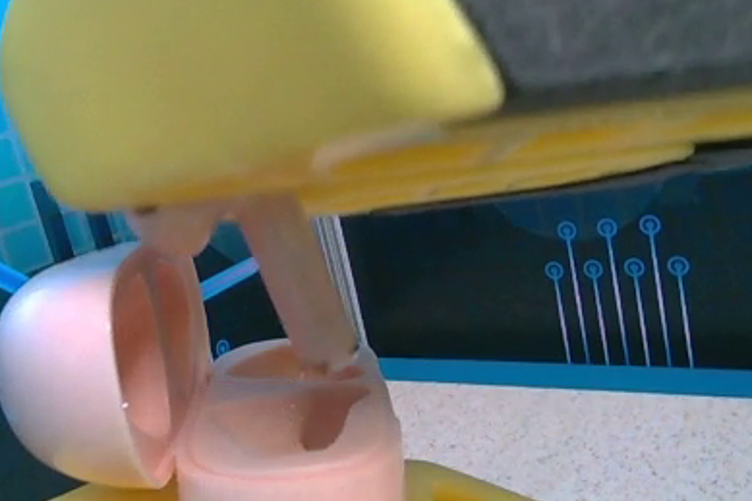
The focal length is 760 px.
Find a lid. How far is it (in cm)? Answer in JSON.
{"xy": [99, 341], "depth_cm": 6.3}
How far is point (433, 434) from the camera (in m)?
0.66
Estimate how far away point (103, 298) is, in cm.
6.7
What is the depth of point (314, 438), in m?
0.07
